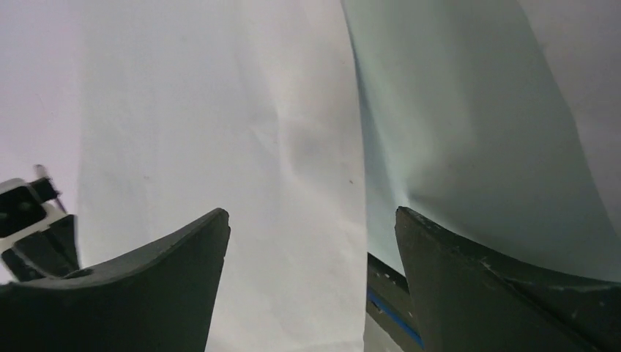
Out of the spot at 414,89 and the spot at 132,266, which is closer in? The spot at 132,266.
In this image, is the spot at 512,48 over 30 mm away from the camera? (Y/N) Y.
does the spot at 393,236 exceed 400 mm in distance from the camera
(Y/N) N.
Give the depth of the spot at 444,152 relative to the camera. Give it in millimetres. 106 mm.
